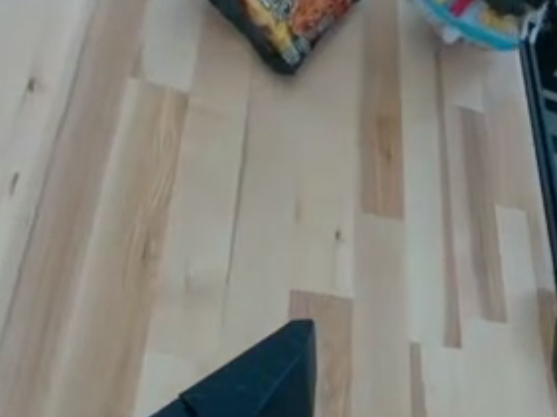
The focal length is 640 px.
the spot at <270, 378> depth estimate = 8.0 cm.
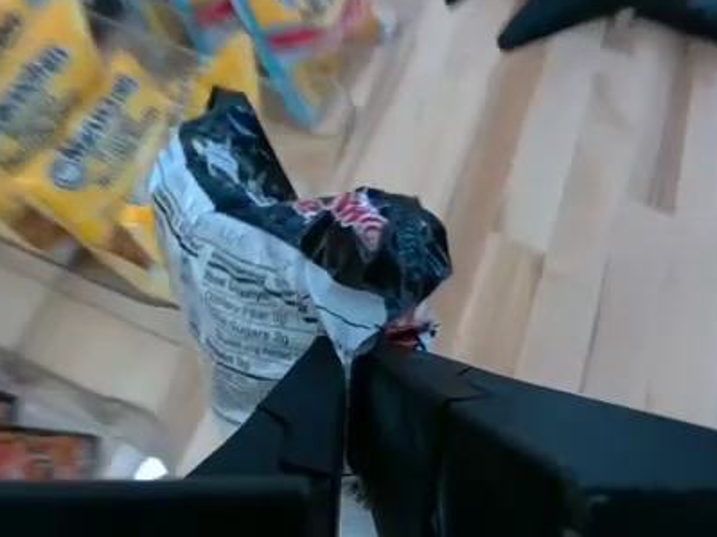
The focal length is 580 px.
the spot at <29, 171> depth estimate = 31.7 cm.
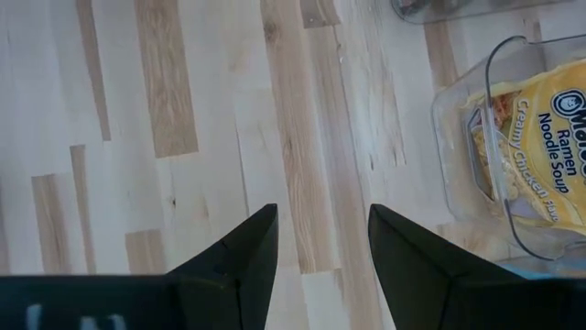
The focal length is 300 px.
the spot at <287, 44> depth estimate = 32.1 cm.
